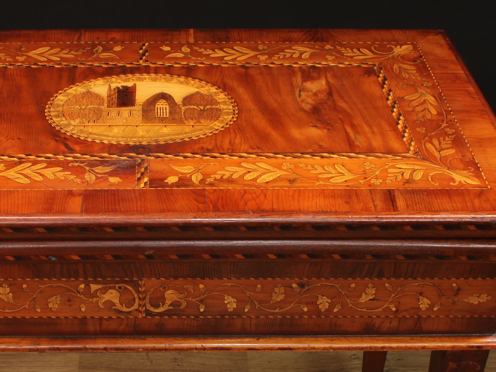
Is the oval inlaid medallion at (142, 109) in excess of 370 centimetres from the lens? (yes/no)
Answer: no
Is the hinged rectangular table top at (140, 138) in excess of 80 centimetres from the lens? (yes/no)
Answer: yes
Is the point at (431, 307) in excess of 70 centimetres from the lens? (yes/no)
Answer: yes
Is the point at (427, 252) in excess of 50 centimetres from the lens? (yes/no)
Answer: yes
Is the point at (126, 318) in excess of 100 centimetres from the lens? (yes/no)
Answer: yes
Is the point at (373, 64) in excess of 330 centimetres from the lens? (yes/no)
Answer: no
